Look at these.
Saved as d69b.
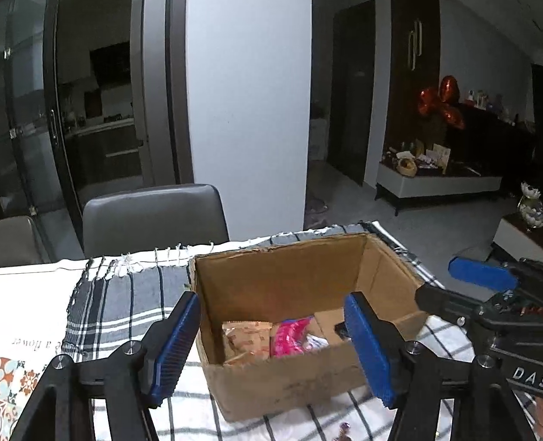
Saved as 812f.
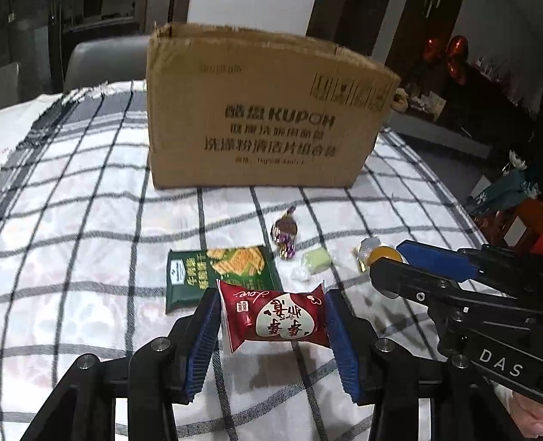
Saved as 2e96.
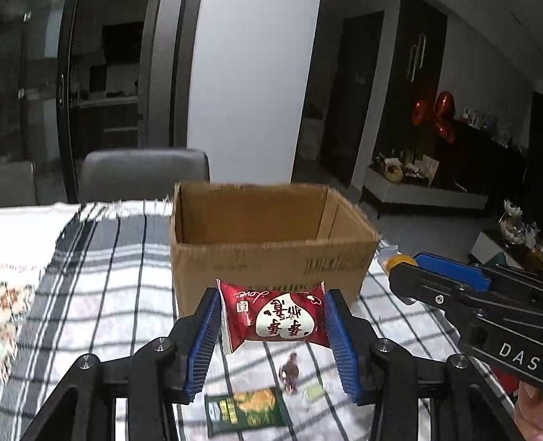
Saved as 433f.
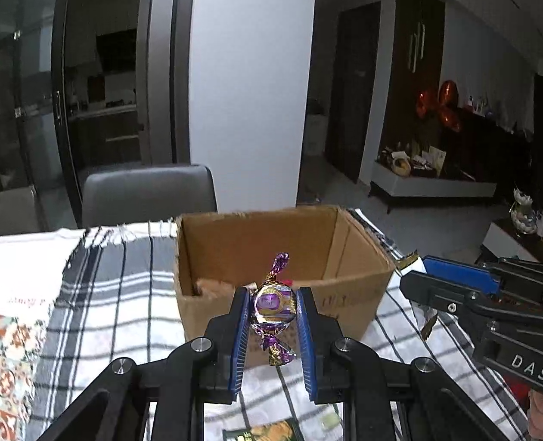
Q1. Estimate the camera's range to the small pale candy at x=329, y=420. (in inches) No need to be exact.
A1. 9 in

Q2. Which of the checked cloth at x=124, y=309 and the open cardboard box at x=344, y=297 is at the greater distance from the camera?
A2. the checked cloth

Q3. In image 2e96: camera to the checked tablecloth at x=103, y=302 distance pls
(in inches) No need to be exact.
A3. 13 in

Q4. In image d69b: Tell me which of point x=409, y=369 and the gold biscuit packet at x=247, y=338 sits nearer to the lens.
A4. point x=409, y=369

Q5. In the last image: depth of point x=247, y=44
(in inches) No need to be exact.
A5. 41 in

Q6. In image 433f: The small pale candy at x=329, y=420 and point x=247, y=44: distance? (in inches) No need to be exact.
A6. 53 in

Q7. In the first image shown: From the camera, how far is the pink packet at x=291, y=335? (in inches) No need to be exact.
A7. 13 in

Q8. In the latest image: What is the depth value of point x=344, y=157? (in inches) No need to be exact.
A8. 120 in

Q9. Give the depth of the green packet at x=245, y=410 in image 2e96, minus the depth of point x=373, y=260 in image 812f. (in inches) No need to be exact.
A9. 3 in

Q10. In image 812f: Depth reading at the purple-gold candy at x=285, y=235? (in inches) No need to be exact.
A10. 9 in

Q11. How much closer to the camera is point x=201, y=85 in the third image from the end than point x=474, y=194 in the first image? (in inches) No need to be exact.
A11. 92 in

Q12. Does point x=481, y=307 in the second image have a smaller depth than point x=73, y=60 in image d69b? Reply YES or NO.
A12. YES

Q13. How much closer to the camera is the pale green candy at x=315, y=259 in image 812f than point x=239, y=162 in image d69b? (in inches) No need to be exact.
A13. 42 in

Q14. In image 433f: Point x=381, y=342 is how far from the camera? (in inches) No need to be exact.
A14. 14 in

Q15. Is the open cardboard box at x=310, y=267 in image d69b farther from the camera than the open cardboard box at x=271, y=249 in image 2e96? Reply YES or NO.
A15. YES

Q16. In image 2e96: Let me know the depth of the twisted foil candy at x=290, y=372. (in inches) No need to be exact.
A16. 11 in

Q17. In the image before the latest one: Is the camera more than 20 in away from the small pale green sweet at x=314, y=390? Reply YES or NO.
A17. NO

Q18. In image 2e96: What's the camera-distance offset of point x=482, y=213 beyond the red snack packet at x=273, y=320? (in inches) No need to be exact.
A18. 105 in

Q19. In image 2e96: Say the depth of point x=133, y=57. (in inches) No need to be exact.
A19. 102 in

